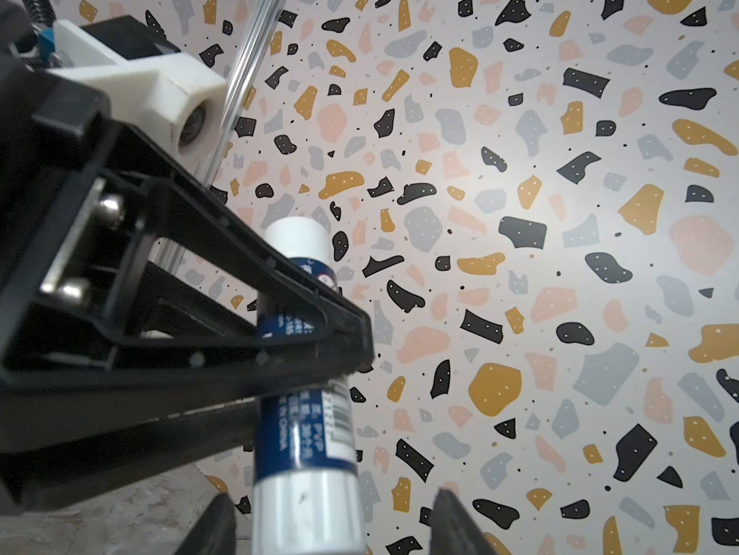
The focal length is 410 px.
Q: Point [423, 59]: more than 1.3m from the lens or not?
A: No.
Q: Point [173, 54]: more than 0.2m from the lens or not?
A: No.
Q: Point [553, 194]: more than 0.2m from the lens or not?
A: Yes.
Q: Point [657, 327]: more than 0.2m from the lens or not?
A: Yes.
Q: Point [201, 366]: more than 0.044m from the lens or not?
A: Yes.
